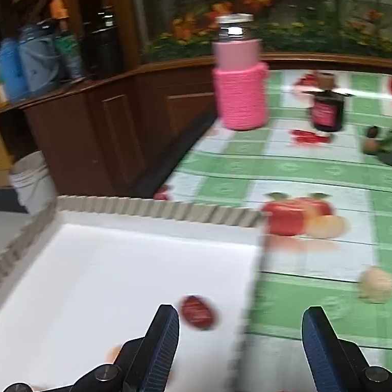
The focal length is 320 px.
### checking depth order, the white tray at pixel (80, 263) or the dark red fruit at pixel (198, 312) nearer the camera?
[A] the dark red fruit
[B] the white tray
[A]

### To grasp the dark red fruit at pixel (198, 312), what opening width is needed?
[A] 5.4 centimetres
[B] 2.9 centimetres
[B]

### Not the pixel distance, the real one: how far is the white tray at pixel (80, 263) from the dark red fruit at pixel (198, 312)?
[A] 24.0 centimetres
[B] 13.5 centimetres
[B]

